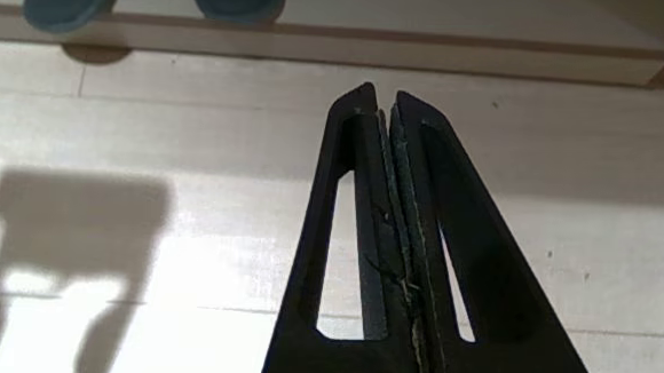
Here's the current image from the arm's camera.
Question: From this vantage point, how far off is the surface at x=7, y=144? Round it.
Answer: 28 inches

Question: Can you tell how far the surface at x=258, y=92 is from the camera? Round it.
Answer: 29 inches

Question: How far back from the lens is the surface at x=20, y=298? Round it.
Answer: 26 inches

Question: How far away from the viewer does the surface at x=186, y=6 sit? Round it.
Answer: 26 inches

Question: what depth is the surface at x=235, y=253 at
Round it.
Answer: 27 inches

